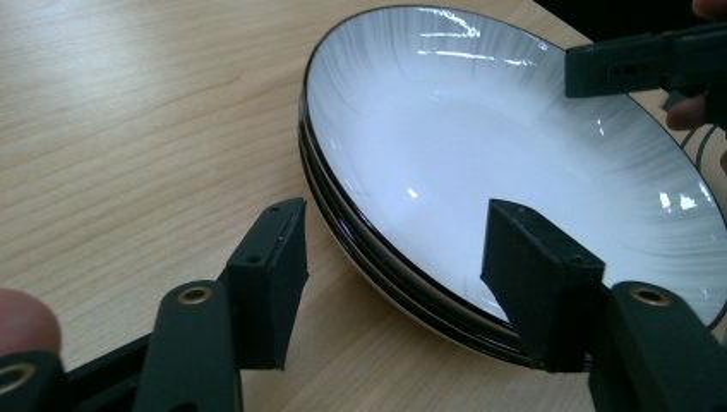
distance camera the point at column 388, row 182 6.2 in
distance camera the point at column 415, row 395 5.2 in
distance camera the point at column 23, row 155 5.5 in
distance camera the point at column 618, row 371 2.5 in
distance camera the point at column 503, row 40 8.2 in
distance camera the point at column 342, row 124 6.3 in
